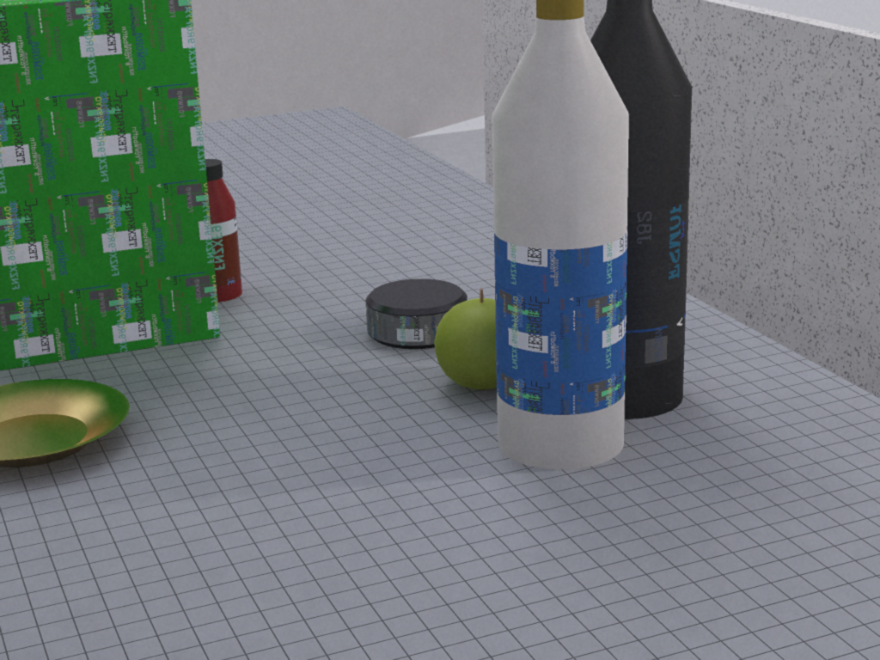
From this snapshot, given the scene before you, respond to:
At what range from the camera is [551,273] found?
954mm

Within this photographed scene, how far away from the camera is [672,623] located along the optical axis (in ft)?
2.69

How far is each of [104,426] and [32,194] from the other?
0.22 m

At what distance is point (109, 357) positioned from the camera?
1.22 metres

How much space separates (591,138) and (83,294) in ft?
1.58

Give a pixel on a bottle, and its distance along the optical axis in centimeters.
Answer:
[560,249], 94.8 centimeters

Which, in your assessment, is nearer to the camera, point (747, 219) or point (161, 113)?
point (161, 113)

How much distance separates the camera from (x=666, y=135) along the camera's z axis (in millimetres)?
1008

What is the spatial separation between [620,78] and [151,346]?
0.47 meters

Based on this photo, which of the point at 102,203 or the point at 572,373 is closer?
the point at 572,373

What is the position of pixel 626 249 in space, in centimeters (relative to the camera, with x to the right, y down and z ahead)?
(12.3, -5.3, 98.2)

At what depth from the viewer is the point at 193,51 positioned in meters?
1.17

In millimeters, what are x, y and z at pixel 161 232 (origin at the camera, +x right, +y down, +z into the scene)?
(-227, -79, 1210)

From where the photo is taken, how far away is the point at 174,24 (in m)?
1.16

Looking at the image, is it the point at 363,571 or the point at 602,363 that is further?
the point at 602,363

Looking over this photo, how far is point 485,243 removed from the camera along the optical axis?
4.873 ft

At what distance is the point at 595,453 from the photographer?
1.00m

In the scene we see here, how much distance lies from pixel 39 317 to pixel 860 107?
77.9 centimetres
